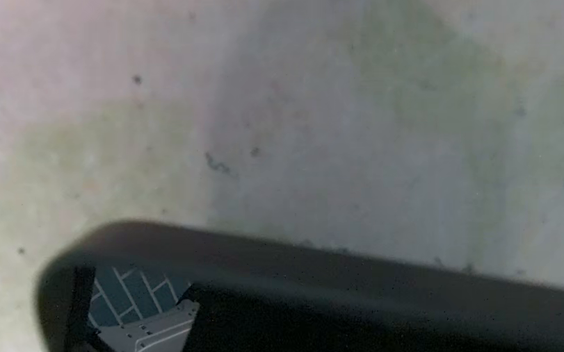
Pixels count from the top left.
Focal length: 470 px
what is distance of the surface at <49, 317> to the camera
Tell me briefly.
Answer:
8.3 centimeters or so.
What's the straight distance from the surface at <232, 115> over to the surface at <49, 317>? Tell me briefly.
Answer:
Roughly 4.6 centimeters in a straight line.
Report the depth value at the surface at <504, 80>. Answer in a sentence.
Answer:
That's 6.9 centimeters.
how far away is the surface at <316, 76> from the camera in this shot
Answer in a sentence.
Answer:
Its depth is about 7.2 centimeters.
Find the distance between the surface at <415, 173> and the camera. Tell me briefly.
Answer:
7.3 centimeters or so.
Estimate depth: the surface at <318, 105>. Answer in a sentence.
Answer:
I'd say 7.3 centimeters.
